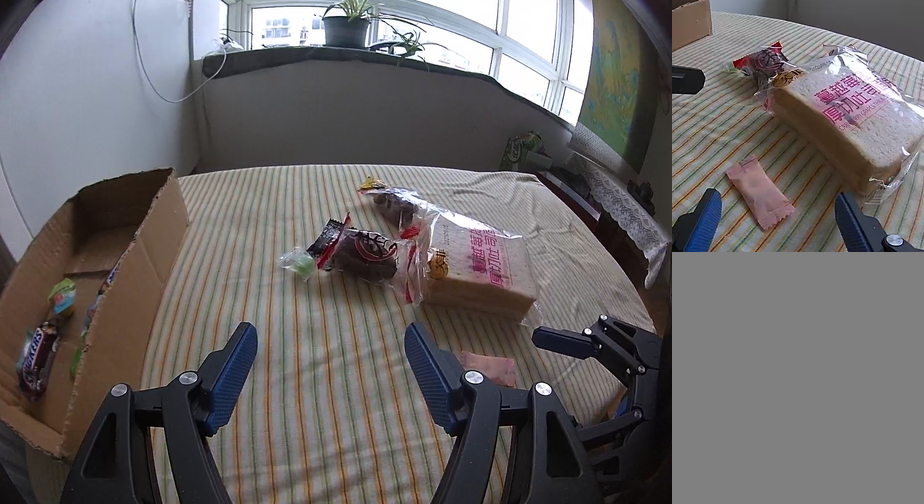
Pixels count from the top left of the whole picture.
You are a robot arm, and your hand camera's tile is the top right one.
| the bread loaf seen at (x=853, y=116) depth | 14.4 centimeters. |
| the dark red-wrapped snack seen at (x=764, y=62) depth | 20.4 centimeters. |
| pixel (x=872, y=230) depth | 8.1 centimeters. |
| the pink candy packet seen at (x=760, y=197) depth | 12.8 centimeters. |
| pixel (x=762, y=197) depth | 12.9 centimeters. |
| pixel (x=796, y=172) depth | 14.7 centimeters. |
